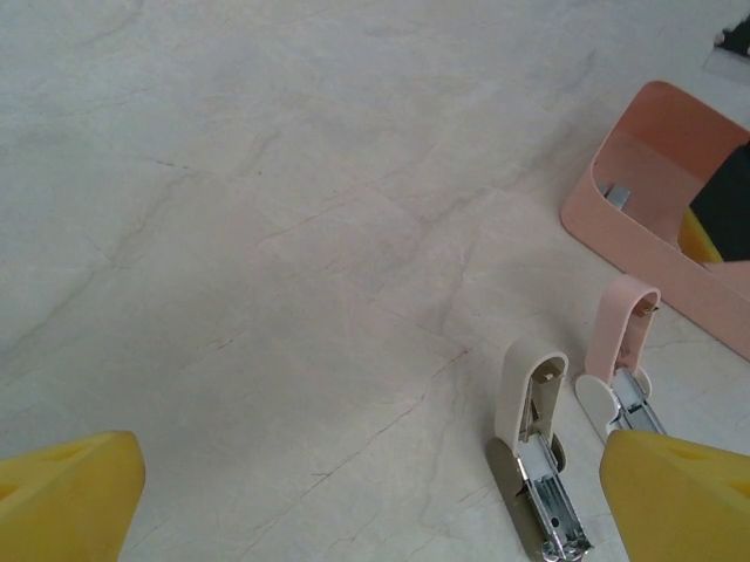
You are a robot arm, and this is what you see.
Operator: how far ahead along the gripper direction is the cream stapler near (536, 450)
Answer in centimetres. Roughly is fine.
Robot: 9 centimetres
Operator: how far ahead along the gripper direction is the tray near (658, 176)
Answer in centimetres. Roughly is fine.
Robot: 27 centimetres
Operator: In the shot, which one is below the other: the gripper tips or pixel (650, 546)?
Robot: pixel (650, 546)
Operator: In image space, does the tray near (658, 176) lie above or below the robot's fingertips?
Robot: above
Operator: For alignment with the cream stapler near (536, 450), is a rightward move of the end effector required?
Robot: yes
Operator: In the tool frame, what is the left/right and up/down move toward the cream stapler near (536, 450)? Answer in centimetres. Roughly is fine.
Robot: right 8 centimetres, down 9 centimetres
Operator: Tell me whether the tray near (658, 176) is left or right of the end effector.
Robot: right
